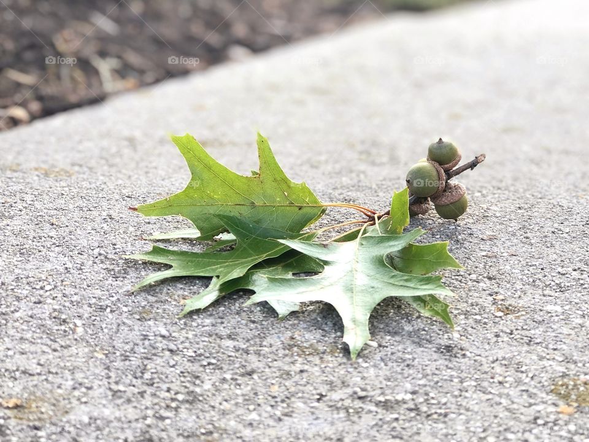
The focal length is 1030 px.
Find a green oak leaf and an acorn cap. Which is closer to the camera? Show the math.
Green oak leaf: at (353, 281), depth ≈ 34.2 cm
Acorn cap: at (450, 194), depth ≈ 38.3 cm
Depths: 34.2 < 38.3
Closer to the camera: green oak leaf
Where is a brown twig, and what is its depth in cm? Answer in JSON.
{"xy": [465, 166], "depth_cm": 37.7}
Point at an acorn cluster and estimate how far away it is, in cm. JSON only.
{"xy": [437, 183], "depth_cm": 37.6}
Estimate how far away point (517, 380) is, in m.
0.321
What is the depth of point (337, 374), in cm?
32.3
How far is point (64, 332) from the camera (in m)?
0.333
